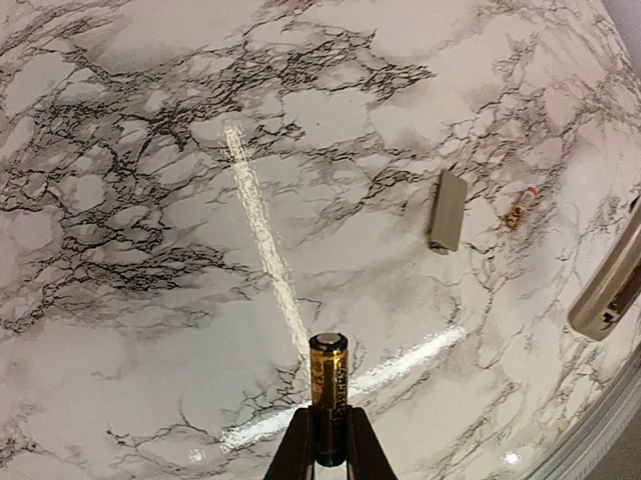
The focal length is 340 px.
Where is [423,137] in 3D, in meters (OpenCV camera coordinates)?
(0.068, -0.078, 0.225)

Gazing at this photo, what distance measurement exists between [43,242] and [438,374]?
10.73 inches

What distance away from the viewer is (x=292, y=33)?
0.659 ft

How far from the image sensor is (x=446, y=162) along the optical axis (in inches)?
9.02

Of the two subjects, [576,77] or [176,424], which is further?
[576,77]

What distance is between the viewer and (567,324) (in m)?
0.27

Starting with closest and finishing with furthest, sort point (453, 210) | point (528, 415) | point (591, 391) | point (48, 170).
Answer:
point (48, 170), point (453, 210), point (528, 415), point (591, 391)

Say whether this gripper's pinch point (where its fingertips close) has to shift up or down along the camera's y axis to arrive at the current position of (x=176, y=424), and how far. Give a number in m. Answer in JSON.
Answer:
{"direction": "down", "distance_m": 0.053}

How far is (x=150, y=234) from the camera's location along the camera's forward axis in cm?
17.2

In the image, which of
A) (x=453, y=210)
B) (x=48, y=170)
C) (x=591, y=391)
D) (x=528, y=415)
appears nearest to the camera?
(x=48, y=170)

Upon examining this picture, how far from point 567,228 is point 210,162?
0.31m

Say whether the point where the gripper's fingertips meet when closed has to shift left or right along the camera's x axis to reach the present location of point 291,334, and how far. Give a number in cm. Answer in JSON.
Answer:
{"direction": "left", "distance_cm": 2.1}

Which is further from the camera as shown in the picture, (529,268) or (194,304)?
(529,268)

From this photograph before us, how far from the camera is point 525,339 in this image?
0.809 feet

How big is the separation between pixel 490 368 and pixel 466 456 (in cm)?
7.9

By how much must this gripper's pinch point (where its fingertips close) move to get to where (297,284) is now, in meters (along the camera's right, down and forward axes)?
(-0.018, -0.031, 0.102)

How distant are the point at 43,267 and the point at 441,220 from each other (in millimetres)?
254

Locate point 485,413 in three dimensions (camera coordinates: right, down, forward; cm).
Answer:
(12.9, 13.6, 23.2)

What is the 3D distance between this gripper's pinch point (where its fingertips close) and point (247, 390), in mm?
107

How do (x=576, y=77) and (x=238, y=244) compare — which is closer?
(x=238, y=244)

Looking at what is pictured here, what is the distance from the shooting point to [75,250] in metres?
0.16

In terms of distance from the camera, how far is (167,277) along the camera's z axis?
17.4cm

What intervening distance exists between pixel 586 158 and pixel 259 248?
1.165 ft

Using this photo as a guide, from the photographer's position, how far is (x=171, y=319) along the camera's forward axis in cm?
17.4

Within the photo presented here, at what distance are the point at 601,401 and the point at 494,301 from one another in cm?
26.4

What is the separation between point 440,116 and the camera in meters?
0.23

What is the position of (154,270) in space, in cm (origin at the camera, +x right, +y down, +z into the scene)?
(-9.6, 1.3, 17.2)
